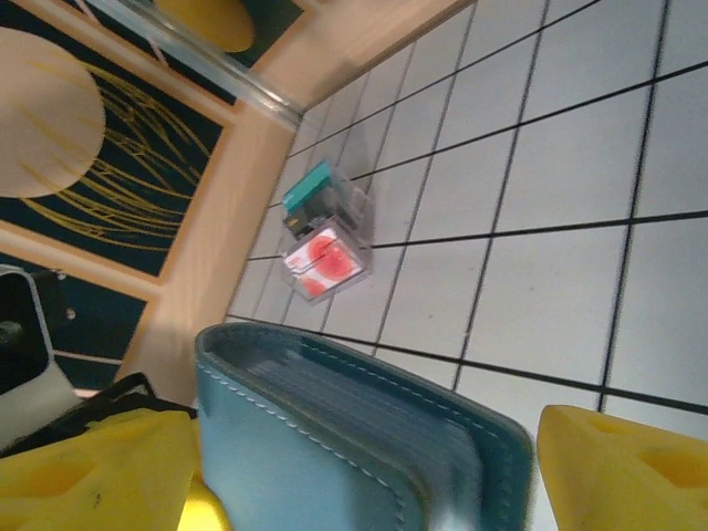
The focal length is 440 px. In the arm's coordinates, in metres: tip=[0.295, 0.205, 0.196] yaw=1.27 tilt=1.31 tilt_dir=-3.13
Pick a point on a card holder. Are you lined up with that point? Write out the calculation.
Card holder: pixel (323, 437)
Going straight down, the gripper lands at: (363, 431)
Error right in the picture ≈ 0.005 m (measured parallel to the ground, though from here the point appears left of the landing spot)
Error up in the picture ≈ -0.007 m
Picture right, in the arm's axes = (cos(yaw), sin(yaw)) = (cos(1.27), sin(1.27)) = (0.296, 0.955)
Picture up, in the arm's axes = (-sin(yaw), cos(yaw)) = (-0.955, 0.296)
Move = error right × picture right + error up × picture up = 0.005 × (0.296, 0.955) + (-0.007) × (-0.955, 0.296) = (0.008, 0.003) m
Goal = tip + move = (0.295, 0.205) + (0.008, 0.003) = (0.303, 0.208) m
Length of the move = √(0.008² + 0.003²) = 0.009 m
Lined up (within 0.02 m)? 0.009 < 0.02, so yes
